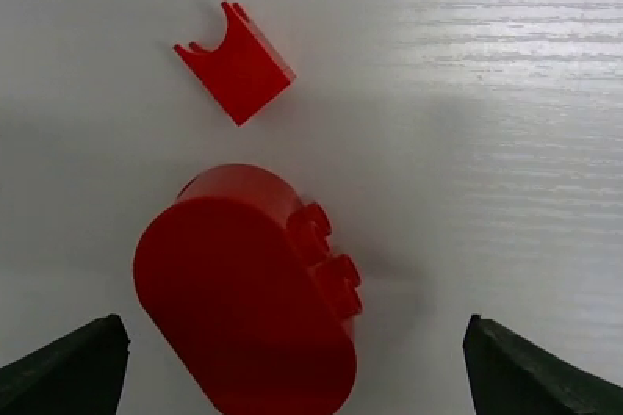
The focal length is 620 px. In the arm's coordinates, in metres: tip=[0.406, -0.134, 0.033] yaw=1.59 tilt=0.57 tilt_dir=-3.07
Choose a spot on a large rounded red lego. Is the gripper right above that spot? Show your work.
Large rounded red lego: pixel (246, 292)
Spot straight below the gripper: (292, 330)
Offset right in the picture ≈ -0.010 m
Offset up in the picture ≈ 0.013 m
Picture right, in the arm's axes = (cos(yaw), sin(yaw)) = (cos(1.59), sin(1.59)) = (-0.019, 1.000)
Picture up, in the arm's axes = (-sin(yaw), cos(yaw)) = (-1.000, -0.019)
Move = offset right · picture right + offset up · picture up = -0.010 · (-0.019, 1.000) + 0.013 · (-1.000, -0.019) = (-0.013, -0.010) m
Goal = tip + move = (0.406, -0.134) + (-0.013, -0.010) = (0.393, -0.144) m
Distance to move = √((-0.013)² + (-0.010)²) = 0.016 m
Lined up (within 0.02 m)? 0.016 < 0.02, so yes
